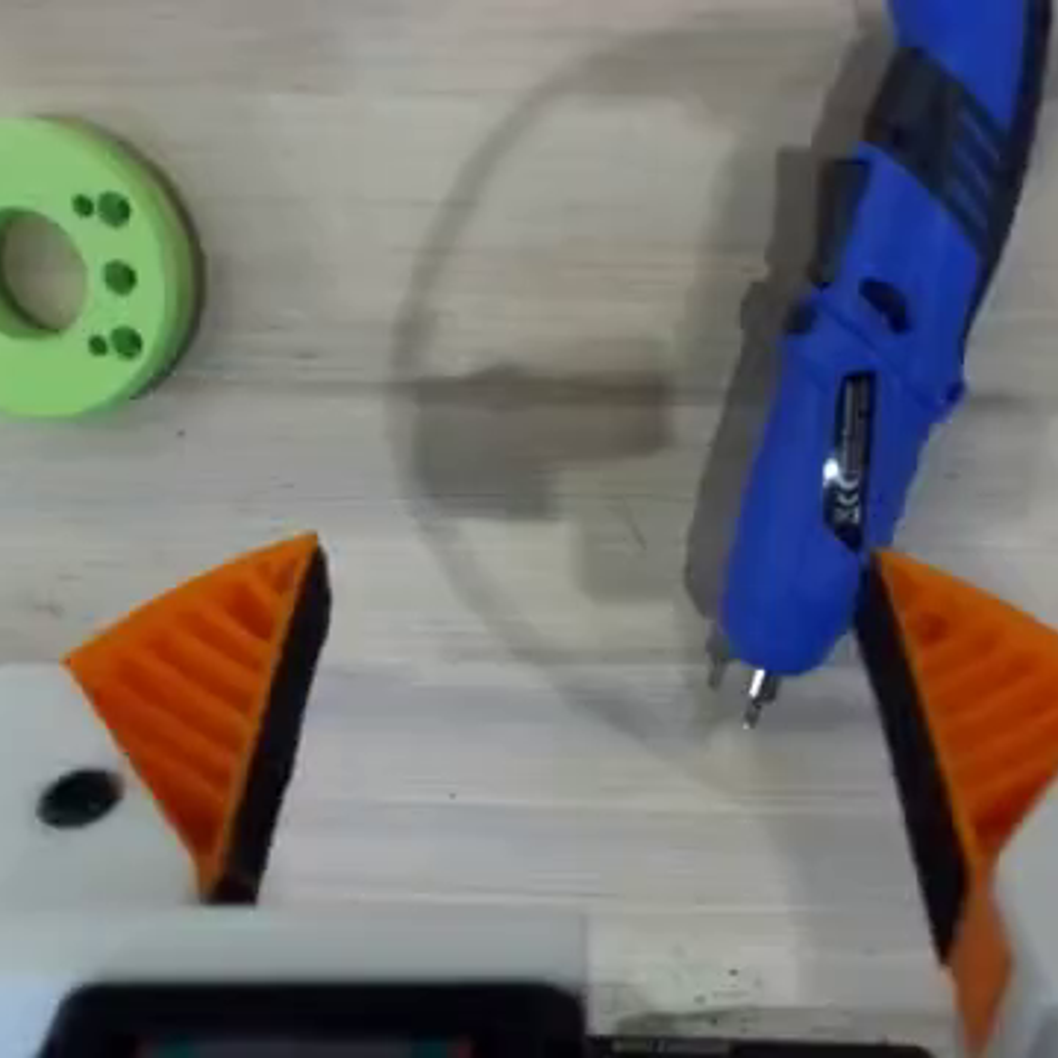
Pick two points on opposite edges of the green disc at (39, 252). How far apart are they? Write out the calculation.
Real size ≈ 8.5 cm
Edges: (39, 121), (39, 415)
Apparent size = 415 − 121 = 294 px
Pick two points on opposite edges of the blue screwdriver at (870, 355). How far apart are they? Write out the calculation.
Real size ≈ 5.1 cm
Edges: (785, 334), (962, 378)
Apparent size = √((962 − 785)² + (378 − 334)²) = 182 px
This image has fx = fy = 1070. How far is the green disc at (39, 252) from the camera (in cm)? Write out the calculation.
Depth = focal length × real size / apparent size = 1070 × 8.5 / 294 = 30.9 cm
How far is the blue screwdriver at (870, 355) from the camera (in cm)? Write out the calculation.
Depth = focal length × real size / apparent size = 1070 × 5.1 / 182 = 30.0 cm
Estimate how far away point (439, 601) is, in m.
0.361
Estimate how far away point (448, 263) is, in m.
0.330
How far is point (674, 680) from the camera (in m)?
0.367
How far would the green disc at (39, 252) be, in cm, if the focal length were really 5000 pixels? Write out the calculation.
Depth = focal length × real size / apparent size = 5000 × 8.5 / 294 = 144.6 cm
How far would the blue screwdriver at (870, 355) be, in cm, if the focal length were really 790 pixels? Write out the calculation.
Depth = focal length × real size / apparent size = 790 × 5.1 / 182 = 22.1 cm
